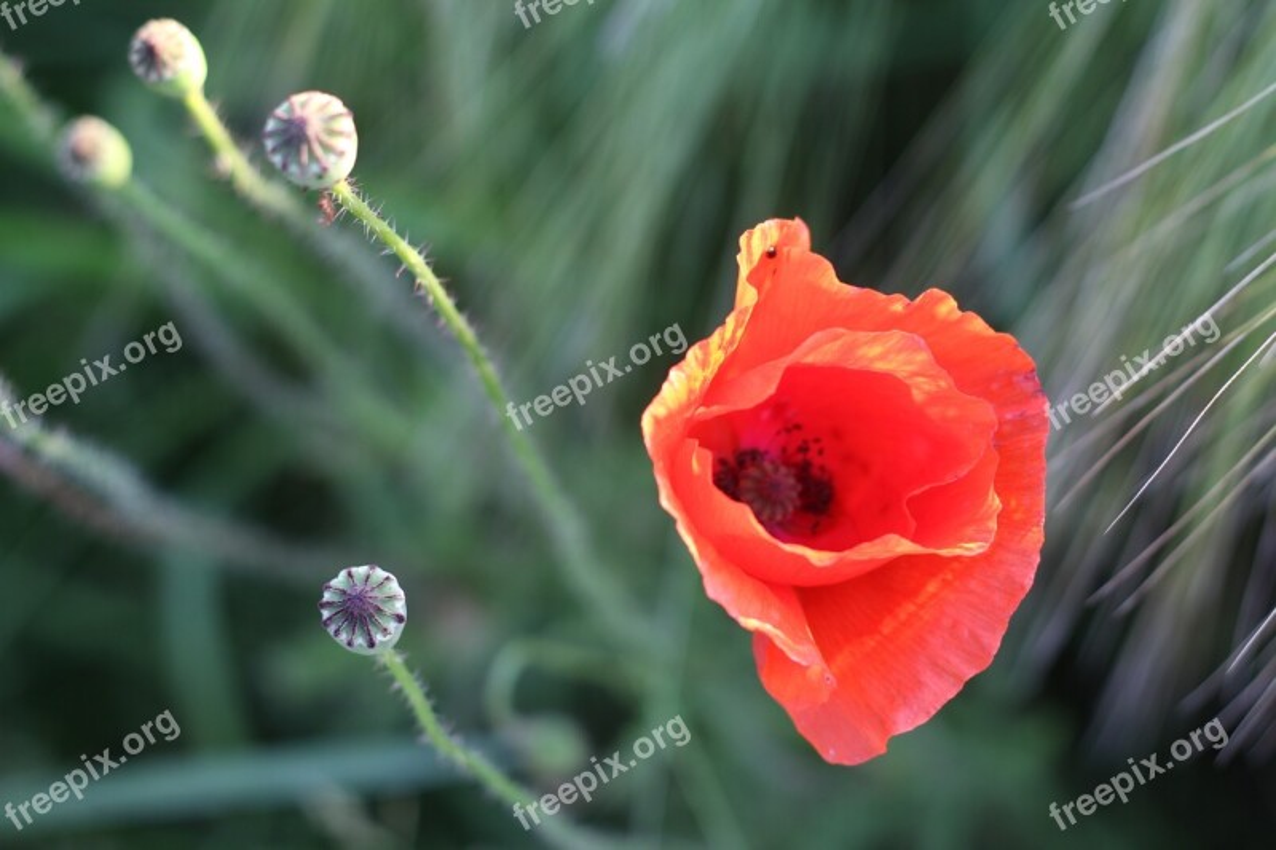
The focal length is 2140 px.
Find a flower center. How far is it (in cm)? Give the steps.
Position in the image: (777, 487)
Edges: (715, 464), (831, 504)
Span in pixels = sqrt((831 - 715)**2 + (504 - 464)**2) = 123 px
Actual span ~ 1.8 cm
Distance from the camera = focal length * actual span / span in pixels = 2140 * 1.8 / 123 = 31.3 cm
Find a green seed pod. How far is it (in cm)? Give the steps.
Position in the image: (311, 139)
Edges: (287, 99), (338, 181)
Span in pixels = sqrt((338 - 287)**2 + (181 - 99)**2) = 97 px
Actual span ~ 1.1 cm
Distance from the camera = focal length * actual span / span in pixels = 2140 * 1.1 / 97 = 24.3 cm
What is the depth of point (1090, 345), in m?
0.32
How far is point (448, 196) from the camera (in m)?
0.41
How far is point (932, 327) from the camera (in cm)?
27.0
